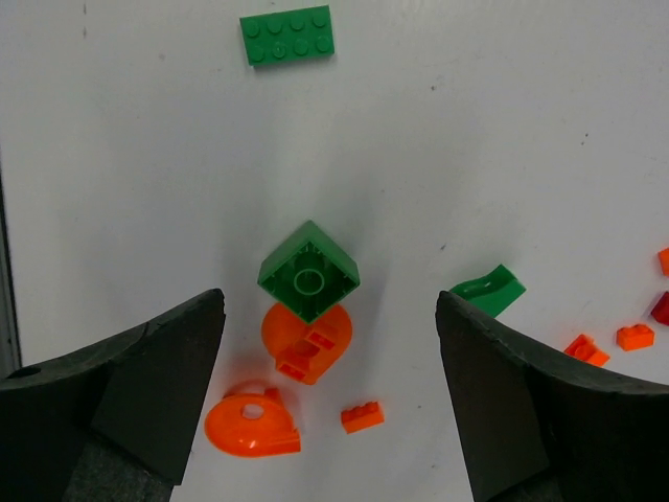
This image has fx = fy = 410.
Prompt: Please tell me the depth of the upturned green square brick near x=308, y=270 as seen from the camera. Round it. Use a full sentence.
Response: In camera coordinates, the upturned green square brick near x=308, y=270 has a depth of 17cm.

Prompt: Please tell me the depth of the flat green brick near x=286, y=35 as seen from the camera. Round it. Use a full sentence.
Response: In camera coordinates, the flat green brick near x=286, y=35 has a depth of 15cm.

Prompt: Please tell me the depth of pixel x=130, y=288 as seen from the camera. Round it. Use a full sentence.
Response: In camera coordinates, pixel x=130, y=288 has a depth of 20cm.

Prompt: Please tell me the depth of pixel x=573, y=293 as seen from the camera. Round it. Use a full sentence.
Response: In camera coordinates, pixel x=573, y=293 has a depth of 21cm.

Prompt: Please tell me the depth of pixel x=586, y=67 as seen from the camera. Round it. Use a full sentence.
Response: In camera coordinates, pixel x=586, y=67 has a depth of 16cm.

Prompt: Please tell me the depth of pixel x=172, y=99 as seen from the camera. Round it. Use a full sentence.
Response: In camera coordinates, pixel x=172, y=99 has a depth of 16cm.

